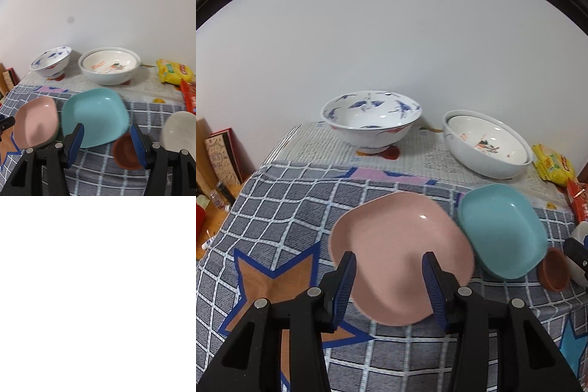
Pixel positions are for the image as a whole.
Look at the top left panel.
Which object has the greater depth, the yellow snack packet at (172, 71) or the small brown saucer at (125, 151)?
yellow snack packet
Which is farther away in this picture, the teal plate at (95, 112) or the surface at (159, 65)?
surface at (159, 65)
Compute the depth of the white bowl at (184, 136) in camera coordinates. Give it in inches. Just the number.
6.3
